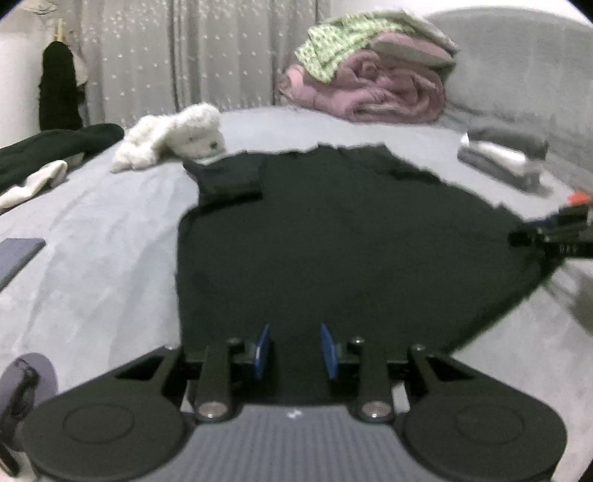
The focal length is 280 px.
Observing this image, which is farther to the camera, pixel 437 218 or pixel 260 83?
pixel 260 83

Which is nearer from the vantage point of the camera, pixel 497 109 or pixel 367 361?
pixel 367 361

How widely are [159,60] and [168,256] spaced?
239.6 cm

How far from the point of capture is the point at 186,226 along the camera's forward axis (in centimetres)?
27.9

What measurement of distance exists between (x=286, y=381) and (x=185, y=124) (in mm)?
529

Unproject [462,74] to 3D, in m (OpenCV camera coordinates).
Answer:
(0.712, -0.738, 0.895)

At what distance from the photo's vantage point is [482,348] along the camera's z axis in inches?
6.01

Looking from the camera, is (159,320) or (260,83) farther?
(260,83)

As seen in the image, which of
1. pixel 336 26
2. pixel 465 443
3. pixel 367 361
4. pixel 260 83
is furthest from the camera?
pixel 260 83

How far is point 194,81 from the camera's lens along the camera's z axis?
6.474 feet

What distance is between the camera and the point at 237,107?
7.321 ft

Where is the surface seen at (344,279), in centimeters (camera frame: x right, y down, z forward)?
(3.7, 3.0, 21.4)

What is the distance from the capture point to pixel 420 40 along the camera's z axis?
859mm

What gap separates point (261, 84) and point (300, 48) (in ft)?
3.810

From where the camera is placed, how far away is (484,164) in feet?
1.700

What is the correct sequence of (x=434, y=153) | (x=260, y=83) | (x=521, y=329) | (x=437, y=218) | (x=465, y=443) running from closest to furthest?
1. (x=465, y=443)
2. (x=521, y=329)
3. (x=437, y=218)
4. (x=434, y=153)
5. (x=260, y=83)

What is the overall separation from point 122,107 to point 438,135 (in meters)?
2.359

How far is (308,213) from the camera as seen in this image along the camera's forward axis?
31.3cm

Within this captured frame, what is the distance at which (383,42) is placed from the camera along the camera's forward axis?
834mm

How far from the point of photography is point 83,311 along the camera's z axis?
177 millimetres

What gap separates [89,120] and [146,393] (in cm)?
276.9

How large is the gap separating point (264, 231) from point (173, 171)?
0.984 ft

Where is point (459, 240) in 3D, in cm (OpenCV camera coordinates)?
(17.6, -0.3, 26.6)
